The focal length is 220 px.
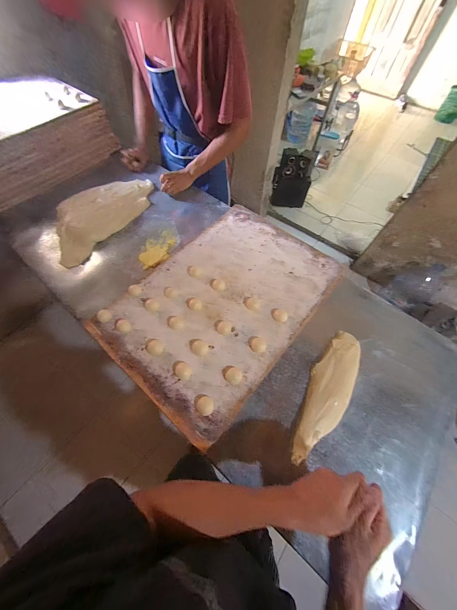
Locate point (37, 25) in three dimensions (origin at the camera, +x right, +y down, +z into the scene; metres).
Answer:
(-0.808, -1.177, 0.927)

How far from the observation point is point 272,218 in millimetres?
2126

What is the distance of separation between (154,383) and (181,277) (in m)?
0.293

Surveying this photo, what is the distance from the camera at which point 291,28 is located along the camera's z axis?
44.47 inches

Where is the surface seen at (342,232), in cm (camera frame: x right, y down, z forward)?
(102.3, -65.3, 197.1)

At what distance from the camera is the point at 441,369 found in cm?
58.6

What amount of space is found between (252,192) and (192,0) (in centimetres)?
139.3

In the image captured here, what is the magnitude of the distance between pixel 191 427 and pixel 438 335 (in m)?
0.689

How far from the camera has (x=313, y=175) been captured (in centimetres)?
214.9

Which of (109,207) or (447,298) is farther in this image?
(447,298)

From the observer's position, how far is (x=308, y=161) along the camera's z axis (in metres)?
1.802

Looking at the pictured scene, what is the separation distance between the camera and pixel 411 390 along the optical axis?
0.548 metres

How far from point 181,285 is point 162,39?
2.319ft

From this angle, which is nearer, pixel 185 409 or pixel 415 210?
pixel 185 409

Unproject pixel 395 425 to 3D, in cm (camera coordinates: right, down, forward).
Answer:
(38.2, 27.6, 50.3)

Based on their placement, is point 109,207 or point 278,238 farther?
point 109,207

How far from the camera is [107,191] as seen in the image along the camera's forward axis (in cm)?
82.2

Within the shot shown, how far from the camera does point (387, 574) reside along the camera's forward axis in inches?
15.35

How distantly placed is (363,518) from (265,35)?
6.291 feet

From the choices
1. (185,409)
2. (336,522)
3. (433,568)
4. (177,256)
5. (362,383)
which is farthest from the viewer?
(433,568)

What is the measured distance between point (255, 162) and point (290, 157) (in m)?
0.351

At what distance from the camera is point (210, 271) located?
0.647m

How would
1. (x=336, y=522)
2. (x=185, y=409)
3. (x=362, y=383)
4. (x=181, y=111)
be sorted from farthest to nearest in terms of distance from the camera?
(x=181, y=111) → (x=362, y=383) → (x=185, y=409) → (x=336, y=522)
